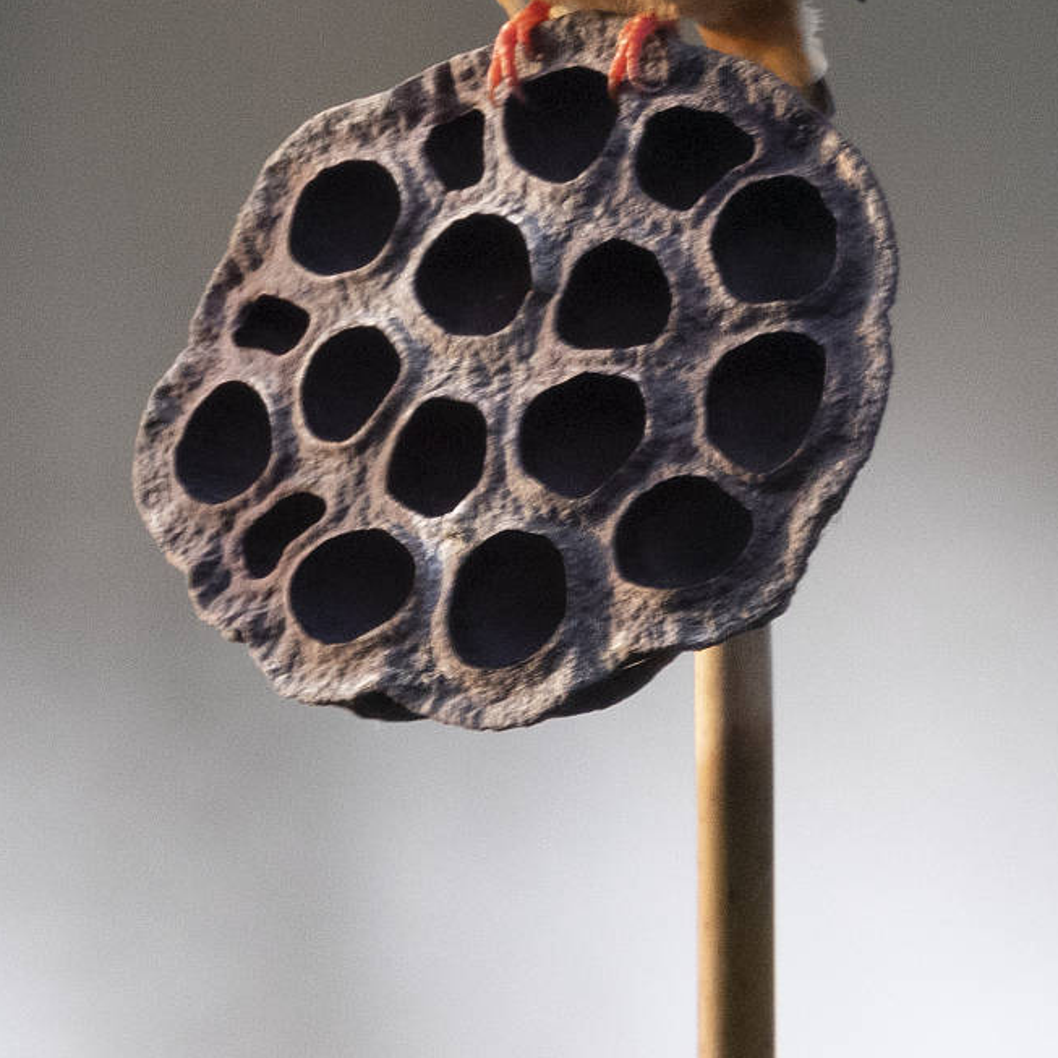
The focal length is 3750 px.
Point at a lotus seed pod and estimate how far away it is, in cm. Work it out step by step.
Pixel: (524, 381)
Endpoints: (193, 597), (859, 161)
Size in pixels = sqrt((859 - 193)^2 + (597 - 161)^2) = 796 px
Actual size: about 9.8 cm
Depth = focal length * actual size / size in pixels = 3750 * 9.8 / 796 = 46.2 cm
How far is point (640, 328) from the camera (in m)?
0.458
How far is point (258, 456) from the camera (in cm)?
48.3
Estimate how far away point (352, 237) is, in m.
0.487
